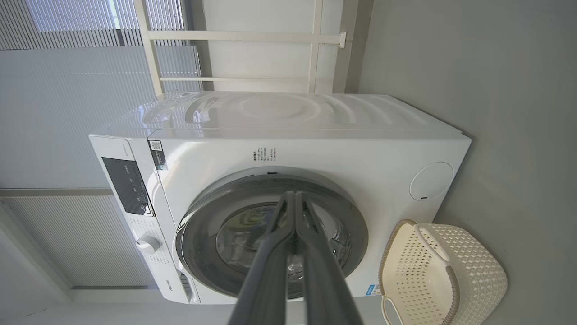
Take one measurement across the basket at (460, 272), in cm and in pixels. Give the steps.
Physical size: about 30.1 cm
Endpoints: (379, 272), (504, 272)
Size in the image = 504 - 379 = 125 px
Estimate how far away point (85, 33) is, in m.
0.99
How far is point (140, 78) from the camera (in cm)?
111.1
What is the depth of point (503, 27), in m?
0.39
